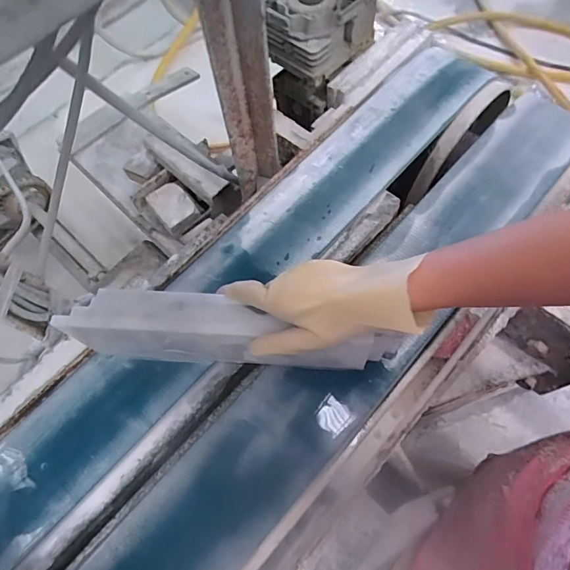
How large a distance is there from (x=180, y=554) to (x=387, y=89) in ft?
2.14

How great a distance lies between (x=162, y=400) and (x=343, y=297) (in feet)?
0.82

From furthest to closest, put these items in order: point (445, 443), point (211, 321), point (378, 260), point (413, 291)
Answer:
1. point (445, 443)
2. point (378, 260)
3. point (211, 321)
4. point (413, 291)

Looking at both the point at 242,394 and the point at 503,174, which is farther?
the point at 503,174

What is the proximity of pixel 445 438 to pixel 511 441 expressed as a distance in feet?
0.57

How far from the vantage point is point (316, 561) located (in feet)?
1.30

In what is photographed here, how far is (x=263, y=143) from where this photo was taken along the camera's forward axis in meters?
0.64

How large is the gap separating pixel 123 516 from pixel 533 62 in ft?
6.66

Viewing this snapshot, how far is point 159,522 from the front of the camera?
420 millimetres

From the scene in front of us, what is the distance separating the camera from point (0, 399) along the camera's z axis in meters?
0.48

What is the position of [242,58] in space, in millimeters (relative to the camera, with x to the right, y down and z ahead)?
(-52, -276, 514)

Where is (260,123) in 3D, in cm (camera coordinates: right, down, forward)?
(-3.5, -23.2, 60.5)

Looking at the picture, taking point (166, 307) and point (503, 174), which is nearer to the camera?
point (166, 307)

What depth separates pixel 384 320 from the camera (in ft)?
1.07

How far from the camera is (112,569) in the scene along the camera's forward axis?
0.41 m

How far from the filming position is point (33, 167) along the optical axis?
1.37 meters

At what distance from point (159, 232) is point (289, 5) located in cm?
46.8

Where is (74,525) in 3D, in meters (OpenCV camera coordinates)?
(-0.214, 0.245, 0.429)

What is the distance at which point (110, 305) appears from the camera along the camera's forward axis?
40.1 centimetres

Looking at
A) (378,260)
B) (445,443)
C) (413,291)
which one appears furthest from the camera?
(445,443)

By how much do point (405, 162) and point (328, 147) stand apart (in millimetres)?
108

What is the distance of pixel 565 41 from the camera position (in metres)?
1.72
